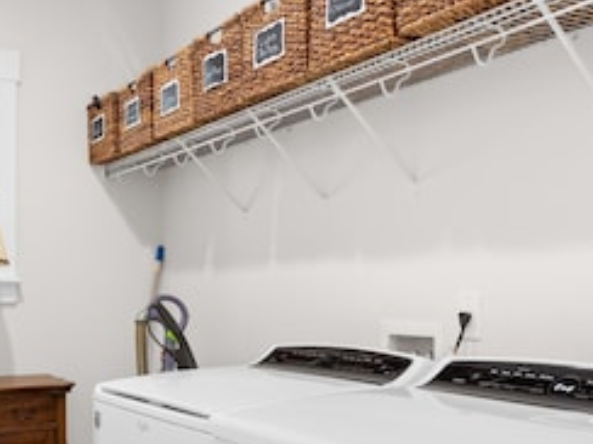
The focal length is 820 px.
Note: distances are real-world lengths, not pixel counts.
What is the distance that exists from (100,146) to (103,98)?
0.73 feet

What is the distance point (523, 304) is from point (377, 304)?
529 millimetres

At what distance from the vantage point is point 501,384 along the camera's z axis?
1.74 meters

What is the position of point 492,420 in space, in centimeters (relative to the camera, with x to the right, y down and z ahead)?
(33, 35, 147)

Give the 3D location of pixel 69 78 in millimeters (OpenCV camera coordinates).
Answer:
(-1061, -665, 3758)

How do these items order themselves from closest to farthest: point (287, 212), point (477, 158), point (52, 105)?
point (477, 158), point (287, 212), point (52, 105)

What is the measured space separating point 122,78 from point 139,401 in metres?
2.28

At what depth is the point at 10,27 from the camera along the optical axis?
3.61 meters

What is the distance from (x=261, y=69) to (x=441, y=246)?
0.72m

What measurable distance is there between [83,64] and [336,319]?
6.29 ft

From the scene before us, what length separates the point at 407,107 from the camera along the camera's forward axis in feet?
7.98

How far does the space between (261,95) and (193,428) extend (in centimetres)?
107

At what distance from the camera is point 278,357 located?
247 centimetres

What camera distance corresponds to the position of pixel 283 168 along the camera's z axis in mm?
2963

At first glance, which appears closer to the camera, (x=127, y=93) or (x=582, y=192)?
(x=582, y=192)

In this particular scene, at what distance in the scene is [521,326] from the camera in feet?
6.73

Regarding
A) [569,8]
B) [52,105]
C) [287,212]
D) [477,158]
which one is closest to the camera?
[569,8]

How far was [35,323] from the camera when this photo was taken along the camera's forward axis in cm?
356

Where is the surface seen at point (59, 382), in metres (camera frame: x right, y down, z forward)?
(-0.98, 0.66, 3.26)

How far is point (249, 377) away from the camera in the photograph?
7.25 ft

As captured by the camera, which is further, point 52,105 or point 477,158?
point 52,105

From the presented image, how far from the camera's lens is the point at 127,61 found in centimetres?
392

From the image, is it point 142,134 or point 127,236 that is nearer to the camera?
point 142,134
